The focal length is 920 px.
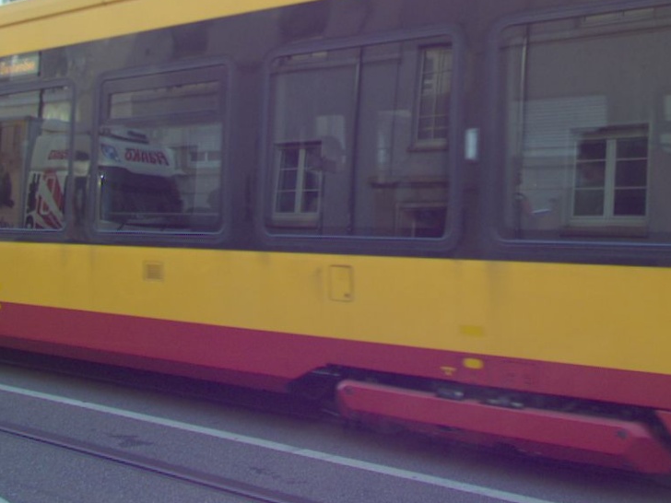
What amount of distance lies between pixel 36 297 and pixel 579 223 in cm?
474

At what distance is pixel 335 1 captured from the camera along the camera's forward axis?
5687mm

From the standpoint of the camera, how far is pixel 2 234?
25.8ft

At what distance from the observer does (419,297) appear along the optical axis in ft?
17.4

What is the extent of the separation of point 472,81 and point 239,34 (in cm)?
232

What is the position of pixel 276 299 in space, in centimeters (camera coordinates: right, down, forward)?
(-39, 30, 599)

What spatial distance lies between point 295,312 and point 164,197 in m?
1.56

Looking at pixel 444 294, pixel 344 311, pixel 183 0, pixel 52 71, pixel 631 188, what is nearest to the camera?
pixel 631 188

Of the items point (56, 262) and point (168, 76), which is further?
point (56, 262)

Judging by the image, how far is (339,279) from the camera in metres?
5.67

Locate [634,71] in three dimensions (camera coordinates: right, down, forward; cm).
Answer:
(150, -88, 458)

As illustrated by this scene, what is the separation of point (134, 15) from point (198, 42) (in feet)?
2.45

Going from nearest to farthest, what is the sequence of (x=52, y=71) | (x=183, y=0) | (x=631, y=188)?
(x=631, y=188) < (x=183, y=0) < (x=52, y=71)

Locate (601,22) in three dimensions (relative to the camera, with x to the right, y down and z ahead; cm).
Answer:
(135, -113, 460)

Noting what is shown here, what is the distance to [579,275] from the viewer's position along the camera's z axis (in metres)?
4.71

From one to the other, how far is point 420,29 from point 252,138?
4.66 feet

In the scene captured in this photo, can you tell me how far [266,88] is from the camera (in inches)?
348

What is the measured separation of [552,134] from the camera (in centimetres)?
482

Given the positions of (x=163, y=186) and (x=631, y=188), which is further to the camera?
(x=163, y=186)

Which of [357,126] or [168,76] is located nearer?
[357,126]

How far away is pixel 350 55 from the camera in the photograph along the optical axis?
5651mm

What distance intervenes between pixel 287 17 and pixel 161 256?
1914mm

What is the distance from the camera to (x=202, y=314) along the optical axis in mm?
6402
